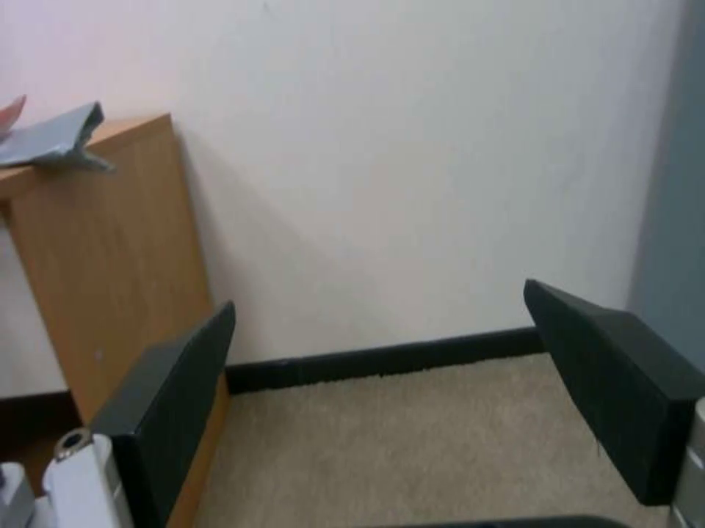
1. please estimate depth for the spot at pixel (50, 79)
Measure in m. Number only.
0.571
2. What depth does the camera see the spot at pixel (568, 24) at? Measure in m. Number only.
0.567
3. Tell which is farther away: the spot at pixel (136, 243) or the spot at pixel (437, 119).
spot at pixel (437, 119)
4. From where the camera stands, is the spot at pixel (20, 147) or the spot at pixel (573, 42) closer?
spot at pixel (20, 147)
5. What's the z-distance of the spot at pixel (676, 62) from the camera? Measure in m. Number only.
0.588
6. How far is the spot at pixel (437, 119) away from the spot at pixel (136, 243)? Measure in m. Number only.
0.484
7. How far is the spot at pixel (50, 79) from the spot at pixel (573, 42)? Measure in m. Number only.
0.851
